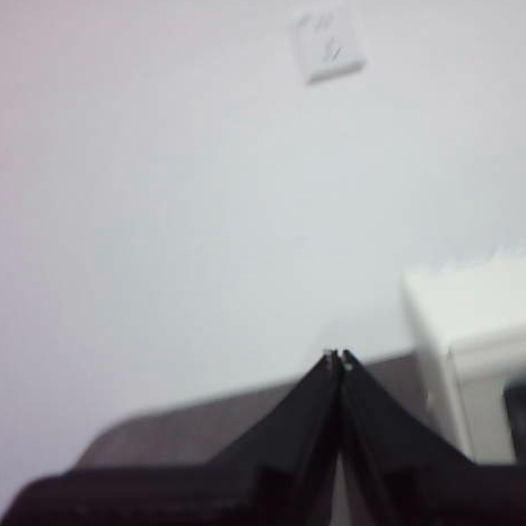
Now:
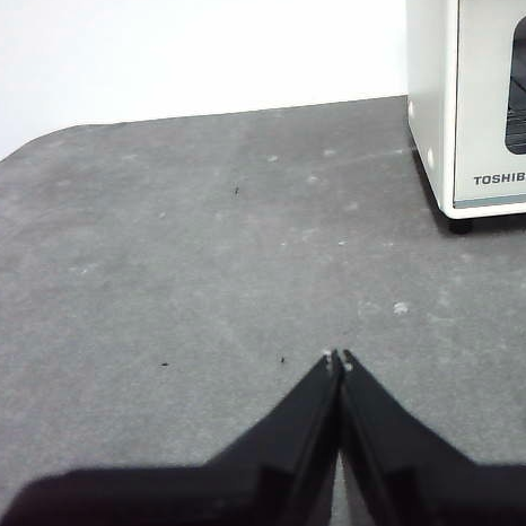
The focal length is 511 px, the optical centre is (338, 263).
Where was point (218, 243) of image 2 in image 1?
out of view
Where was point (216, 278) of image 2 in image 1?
out of view
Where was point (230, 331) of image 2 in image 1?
out of view
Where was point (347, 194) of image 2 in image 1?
hidden
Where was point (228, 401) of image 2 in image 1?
out of view
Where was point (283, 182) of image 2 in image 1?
hidden
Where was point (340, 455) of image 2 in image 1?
on the gripper
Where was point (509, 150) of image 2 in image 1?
hidden
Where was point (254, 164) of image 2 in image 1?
hidden
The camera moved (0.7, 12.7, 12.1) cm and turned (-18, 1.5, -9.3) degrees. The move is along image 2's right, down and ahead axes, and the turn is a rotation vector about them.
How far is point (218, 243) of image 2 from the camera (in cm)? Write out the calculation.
Match in image 1: out of view, so can't triangulate
Depth ≈ 43.2 cm
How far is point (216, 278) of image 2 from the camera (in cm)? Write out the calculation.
Match in image 1: out of view, so can't triangulate
Depth ≈ 38.7 cm
